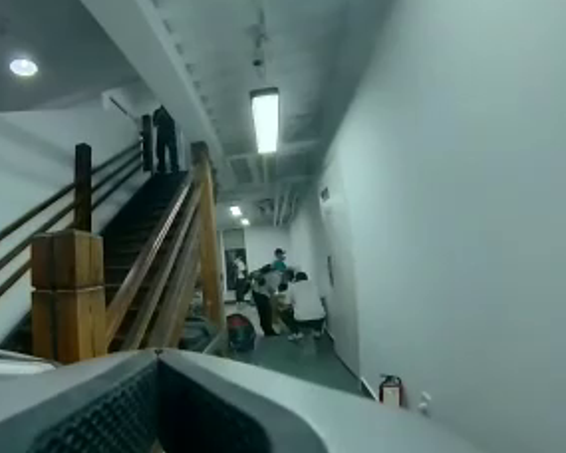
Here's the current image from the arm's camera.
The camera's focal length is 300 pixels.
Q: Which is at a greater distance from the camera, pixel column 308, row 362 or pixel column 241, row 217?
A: Pixel column 241, row 217 is further away.
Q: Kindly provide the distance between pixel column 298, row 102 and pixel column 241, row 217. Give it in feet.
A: They're about 8.1 feet apart.
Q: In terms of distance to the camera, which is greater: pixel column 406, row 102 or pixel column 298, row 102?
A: Pixel column 298, row 102 is the farther one.
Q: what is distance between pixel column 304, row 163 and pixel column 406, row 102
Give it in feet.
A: About 9.4 feet apart.
